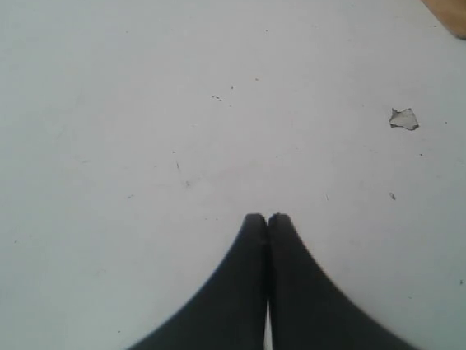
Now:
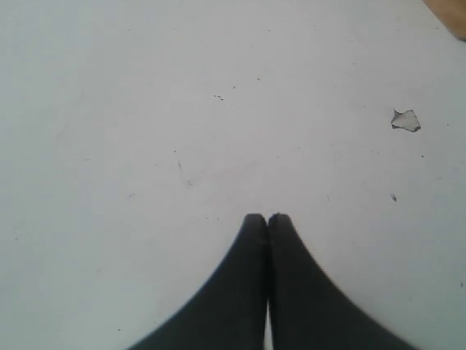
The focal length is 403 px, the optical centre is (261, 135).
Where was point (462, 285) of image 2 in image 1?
[461, 283]
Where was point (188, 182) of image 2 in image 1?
[187, 183]
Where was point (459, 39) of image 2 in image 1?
[457, 37]
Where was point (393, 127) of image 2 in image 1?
[392, 125]
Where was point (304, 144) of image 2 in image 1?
[302, 144]
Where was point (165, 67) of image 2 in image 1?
[163, 68]
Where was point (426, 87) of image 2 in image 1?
[424, 86]
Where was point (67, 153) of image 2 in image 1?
[65, 155]
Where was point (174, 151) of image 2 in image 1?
[173, 152]
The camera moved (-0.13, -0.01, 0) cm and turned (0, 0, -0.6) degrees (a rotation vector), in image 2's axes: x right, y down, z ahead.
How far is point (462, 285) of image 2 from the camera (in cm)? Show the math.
Same point in image 1: (461, 283)
Lens distortion: small
With the camera's turn undone = (461, 283) rotated by (0, 0, 0.6) degrees = (459, 285)
Parallax in x = 459 − 462 = -3 px, too small to triangulate
Depth ≈ 21.8 cm
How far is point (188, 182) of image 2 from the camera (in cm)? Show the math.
Same point in image 1: (187, 183)
Lens distortion: small
With the camera's turn undone = (187, 183) rotated by (0, 0, 0.6) degrees = (187, 182)
Parallax in x = 187 − 188 = -1 px, too small to triangulate
Depth ≈ 26.1 cm
